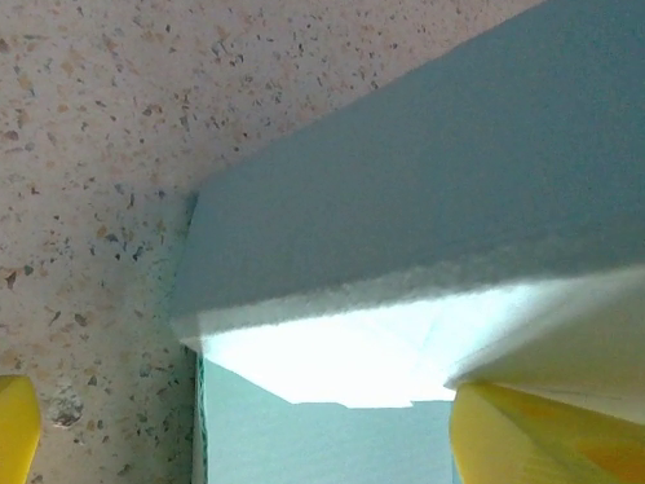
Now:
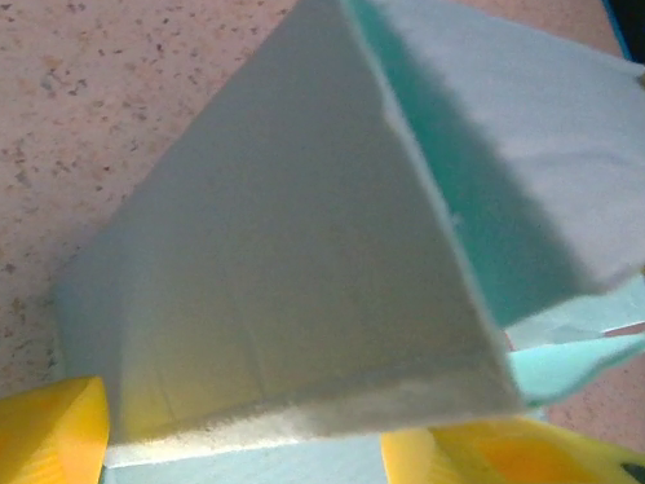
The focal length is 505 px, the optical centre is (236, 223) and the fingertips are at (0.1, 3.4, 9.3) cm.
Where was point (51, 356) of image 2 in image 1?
[175, 278]
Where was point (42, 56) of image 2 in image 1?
[216, 25]
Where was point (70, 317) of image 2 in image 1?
[198, 238]
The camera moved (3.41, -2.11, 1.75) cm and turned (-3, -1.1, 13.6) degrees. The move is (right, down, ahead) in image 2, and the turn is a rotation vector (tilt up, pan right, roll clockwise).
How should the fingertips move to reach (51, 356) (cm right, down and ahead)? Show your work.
Match in image 1: (175, 278)
Lens distortion: small
Without the rotation = (175, 278) rotated by (3, 1.1, -13.6) degrees = (196, 263)
Disparity in x = 196 - 51 = 145 px
Pixels from centre = 196 - 236 = -40 px
Depth = (focal length * move right - pixels from centre * move ahead) / disparity = (505 * 3.41 - (-40) * 1.75) / 145 = (1722.05 - (-70)) / 145 = 1792.05 / 145 = 12.4 cm
Right of the camera = (x - centre x) * depth / focal length = (51 - 236) * 12.4 / 505 = -4.5 cm
Down from the camera = (y - centre y) * depth / focal length = (356 - 223) * 12.4 / 505 = 3.3 cm
Offset = (right, down, depth) - fingertips = (-4.5, 3.3, 12.4) - (0.1, 3.4, 9.3) = (-4.6, -0.1, 3.1) cm
Would closing now pinch that exact spot? no
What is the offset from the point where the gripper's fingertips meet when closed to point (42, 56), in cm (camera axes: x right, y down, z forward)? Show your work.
Match in image 1: (216, 25)
Lens distortion: small
Without the rotation = (216, 25) rotated by (3, 1.1, -13.6) degrees = (175, 4)
Disparity in x = 175 - 42 = 133 px
Pixels from centre = 175 - 236 = -61 px
Depth = (focal length * move right - pixels from centre * move ahead) / disparity = (505 * 3.41 - (-61) * 1.75) / 133 = (1722.05 - (-106.75)) / 133 = 1828.8 / 133 = 13.8 cm
Right of the camera = (x - centre x) * depth / focal length = (42 - 236) * 13.8 / 505 = -5.3 cm
Down from the camera = (y - centre y) * depth / focal length = (56 - 223) * 13.8 / 505 = -4.6 cm
Offset = (right, down, depth) - fingertips = (-5.3, -4.6, 13.8) - (0.1, 3.4, 9.3) = (-5.4, -8.0, 4.5) cm
Would closing now pinch that exact spot? no
